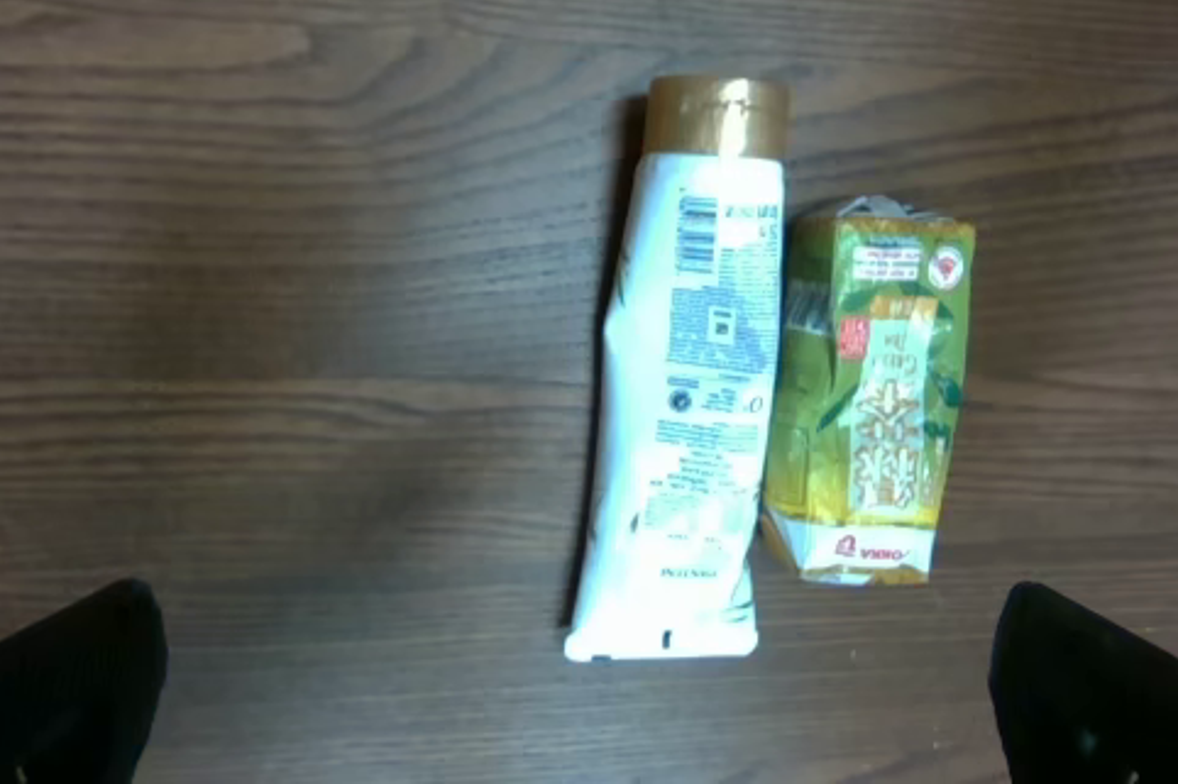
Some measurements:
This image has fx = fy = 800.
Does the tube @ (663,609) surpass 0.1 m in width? nope
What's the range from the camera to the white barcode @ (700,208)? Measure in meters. 0.257 m or so.
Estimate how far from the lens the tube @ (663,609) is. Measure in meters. It's 0.287 m away.
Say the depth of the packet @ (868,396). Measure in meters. Maybe 0.259 m.
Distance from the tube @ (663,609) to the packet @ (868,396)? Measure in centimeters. Best guess: 10.5 cm.
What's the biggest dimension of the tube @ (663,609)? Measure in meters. It's 0.204 m long.
